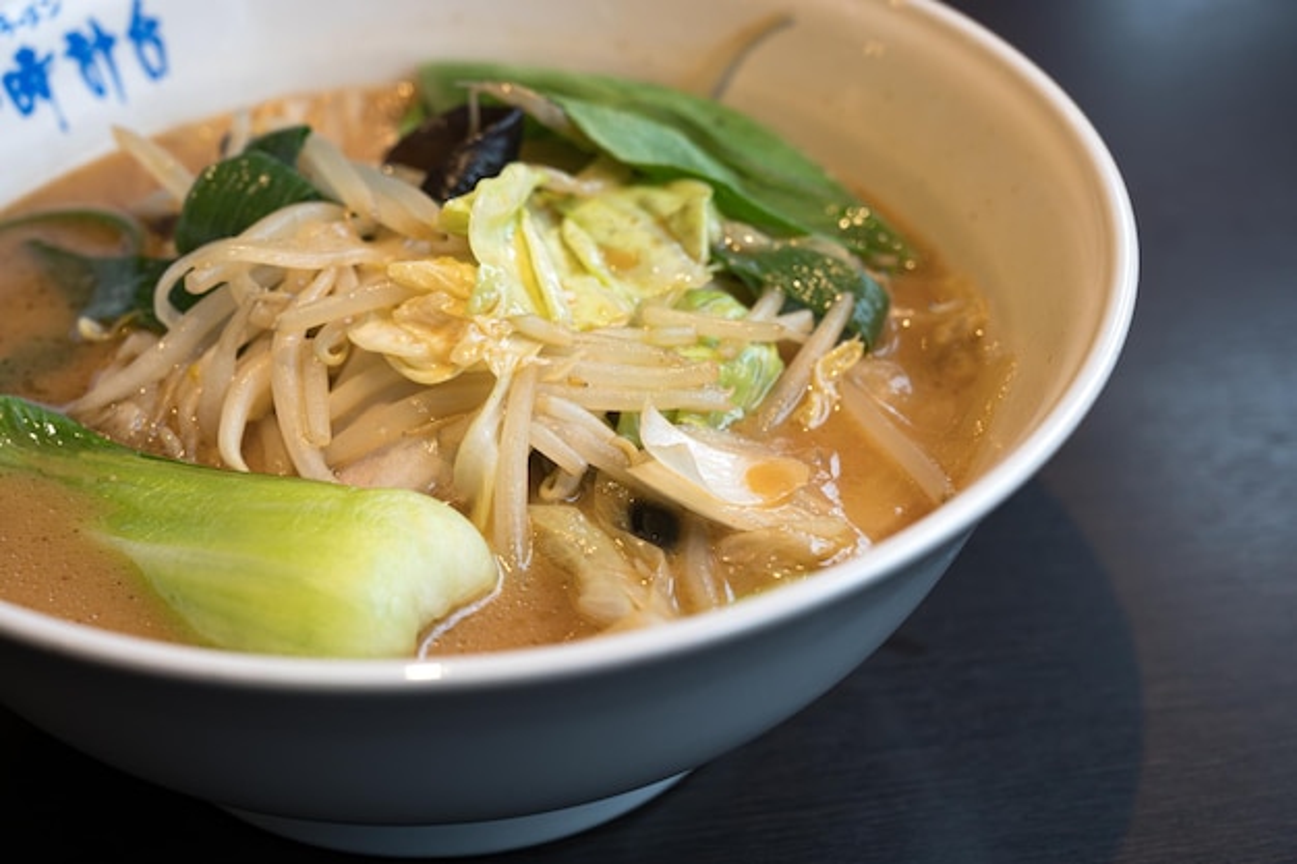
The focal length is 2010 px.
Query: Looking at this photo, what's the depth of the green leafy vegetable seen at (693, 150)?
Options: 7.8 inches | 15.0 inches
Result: 15.0 inches
